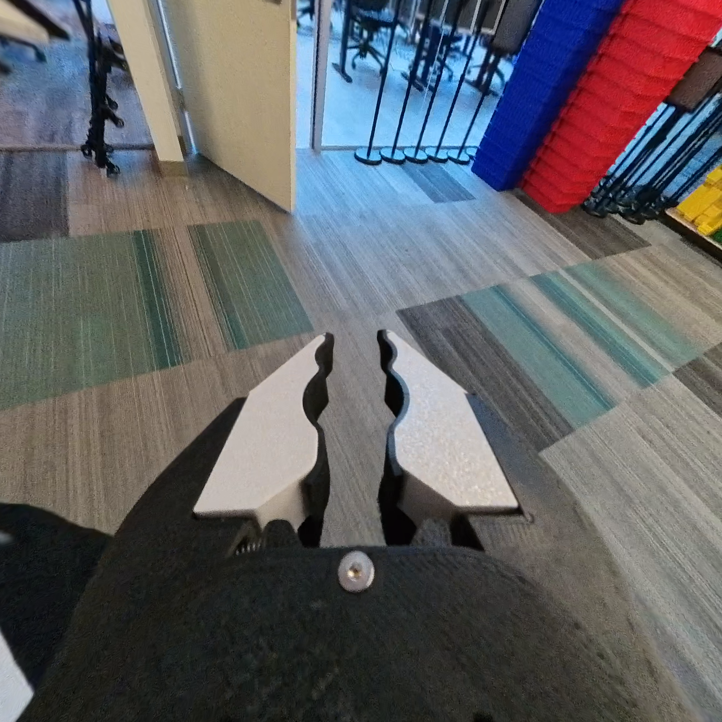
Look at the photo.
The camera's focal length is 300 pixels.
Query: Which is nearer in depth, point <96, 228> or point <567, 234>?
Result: point <96, 228>
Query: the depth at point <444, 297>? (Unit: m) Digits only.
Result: 1.77
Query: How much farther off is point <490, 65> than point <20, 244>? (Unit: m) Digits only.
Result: 2.16
